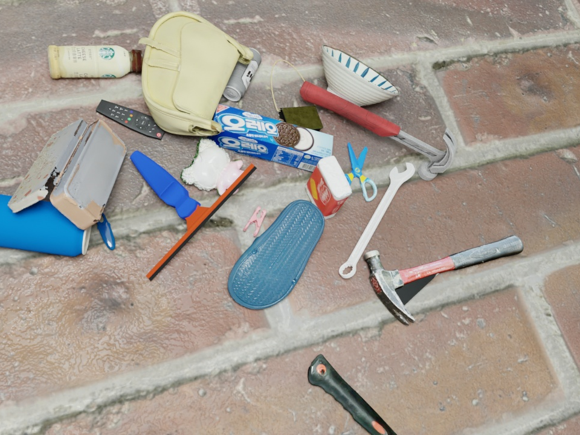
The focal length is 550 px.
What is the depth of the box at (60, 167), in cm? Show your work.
Endpoints: (100, 119), (63, 215)
Physical size ≈ 16.2 cm
Size in the image = sqrt((100 - 63)^2 + (215 - 119)^2) = 103 px
Distance from the camera = focal length * physical size / size in the image = 550 * 16.2 / 103 = 86.5 cm
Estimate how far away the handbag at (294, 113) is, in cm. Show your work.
Endpoints: (279, 59), (306, 128)
Physical size ≈ 14.5 cm
Size in the image = sqrt((306 - 279)^2 + (128 - 59)^2) = 74 px
Distance from the camera = focal length * physical size / size in the image = 550 * 14.5 / 74 = 107.8 cm
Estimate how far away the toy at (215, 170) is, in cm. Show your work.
Endpoints: (197, 146), (242, 172)
Physical size ≈ 9.2 cm
Size in the image = sqrt((242 - 197)^2 + (172 - 146)^2) = 52 px
Distance from the camera = focal length * physical size / size in the image = 550 * 9.2 / 52 = 97.3 cm
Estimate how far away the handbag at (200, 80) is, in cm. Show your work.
Endpoints: (190, 12), (190, 135)
Physical size ≈ 21.8 cm
Size in the image = 135 - 12 = 123 px
Distance from the camera = focal length * physical size / size in the image = 550 * 21.8 / 123 = 97.5 cm
